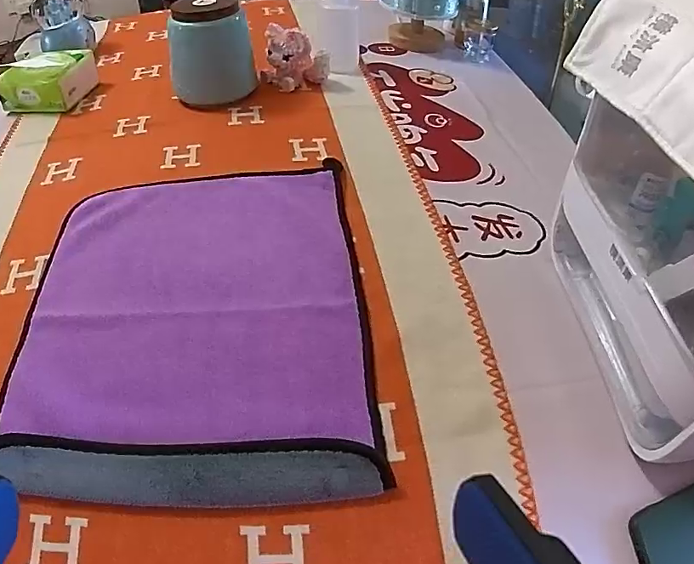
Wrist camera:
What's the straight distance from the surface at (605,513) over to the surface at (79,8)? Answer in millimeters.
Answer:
1018 mm
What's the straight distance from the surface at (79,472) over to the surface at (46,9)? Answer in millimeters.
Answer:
812 mm
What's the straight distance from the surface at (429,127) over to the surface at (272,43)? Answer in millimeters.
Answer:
239 mm
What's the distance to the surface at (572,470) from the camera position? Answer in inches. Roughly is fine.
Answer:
14 in
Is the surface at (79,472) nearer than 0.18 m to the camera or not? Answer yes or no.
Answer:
No
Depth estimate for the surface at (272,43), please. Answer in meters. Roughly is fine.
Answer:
0.66 m
